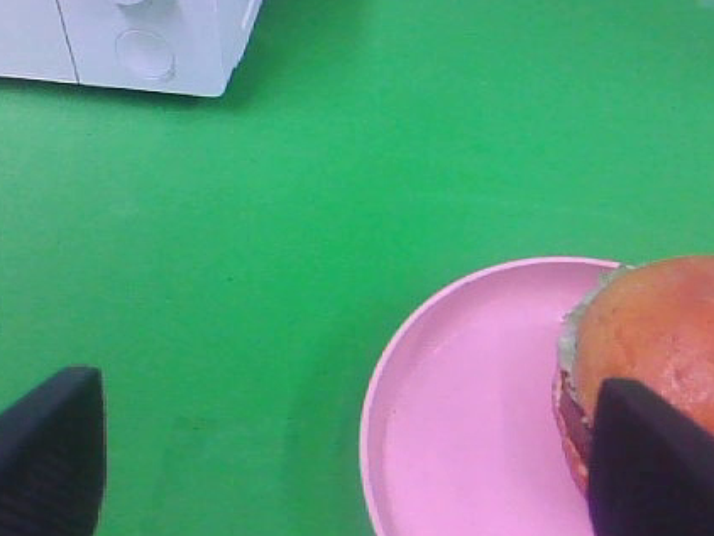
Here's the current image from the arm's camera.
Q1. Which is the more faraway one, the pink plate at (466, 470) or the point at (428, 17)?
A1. point at (428, 17)

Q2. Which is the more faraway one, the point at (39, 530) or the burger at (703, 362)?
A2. burger at (703, 362)

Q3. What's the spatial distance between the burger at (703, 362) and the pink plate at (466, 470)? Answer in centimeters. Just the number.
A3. 12.6

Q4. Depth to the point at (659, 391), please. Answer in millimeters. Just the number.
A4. 299

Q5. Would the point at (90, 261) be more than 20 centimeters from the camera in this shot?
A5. Yes

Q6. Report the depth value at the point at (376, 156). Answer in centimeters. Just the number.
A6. 50.3

